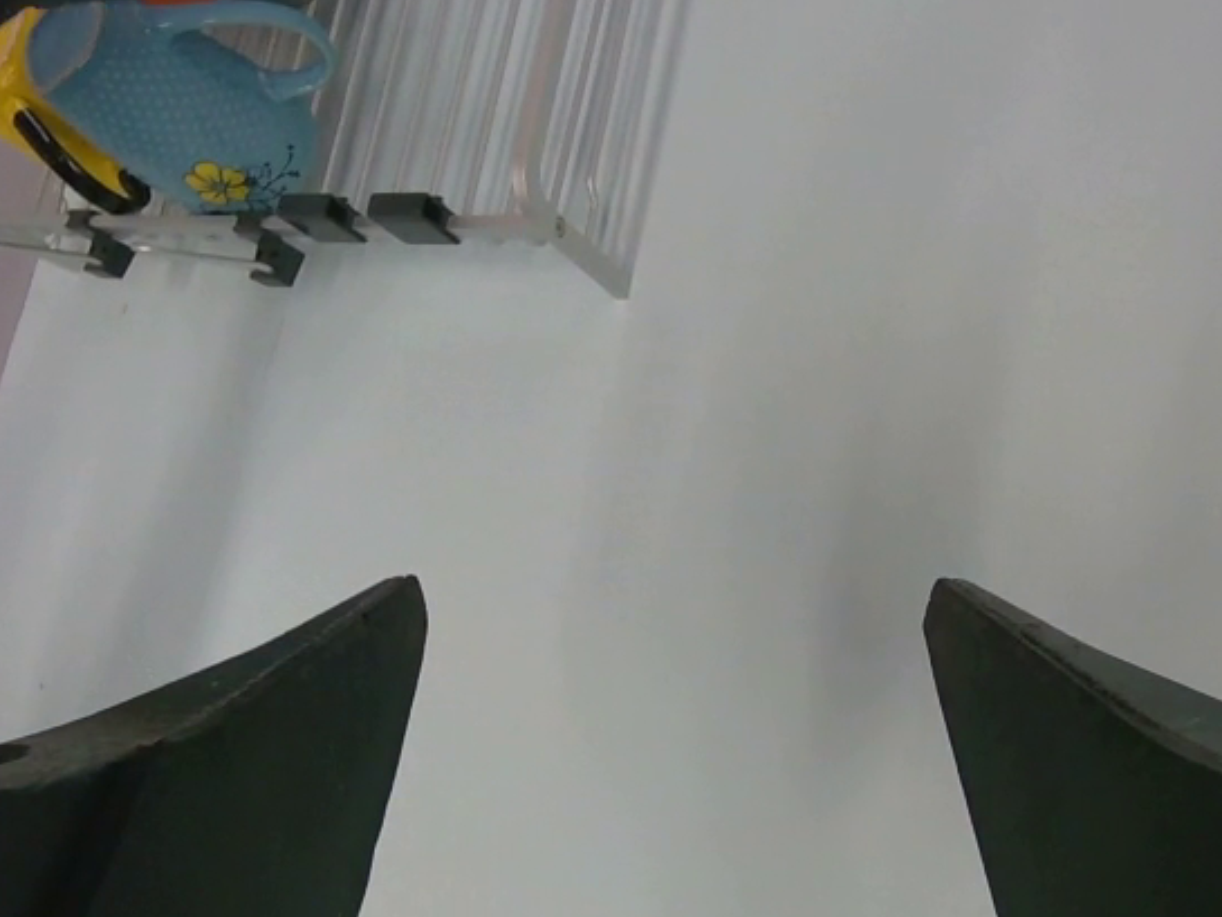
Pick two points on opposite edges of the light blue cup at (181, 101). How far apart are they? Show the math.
Real size ~ 8.8 cm
Edge pixels: (181, 7), (181, 202)
Size in pixels = 202 - 7 = 195 px
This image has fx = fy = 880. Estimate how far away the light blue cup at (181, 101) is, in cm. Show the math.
Depth = focal length * real size / size in pixels = 880 * 8.8 / 195 = 39.7 cm
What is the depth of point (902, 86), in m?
0.380
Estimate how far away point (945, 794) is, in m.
0.320
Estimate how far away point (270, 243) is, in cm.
43.7
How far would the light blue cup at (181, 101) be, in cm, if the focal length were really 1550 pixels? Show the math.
Depth = focal length * real size / size in pixels = 1550 * 8.8 / 195 = 69.9 cm
